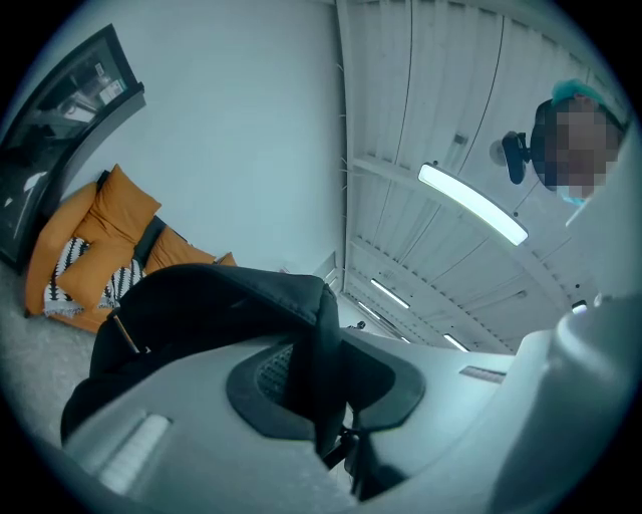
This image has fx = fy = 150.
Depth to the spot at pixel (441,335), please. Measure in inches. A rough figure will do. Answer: 143 inches
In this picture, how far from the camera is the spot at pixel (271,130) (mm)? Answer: 1100 millimetres
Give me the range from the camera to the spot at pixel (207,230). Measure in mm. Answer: 1189 millimetres
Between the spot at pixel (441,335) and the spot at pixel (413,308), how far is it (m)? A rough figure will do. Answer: 1.41 metres
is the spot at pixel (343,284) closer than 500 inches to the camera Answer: Yes
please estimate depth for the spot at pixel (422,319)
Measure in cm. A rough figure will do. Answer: 395 centimetres
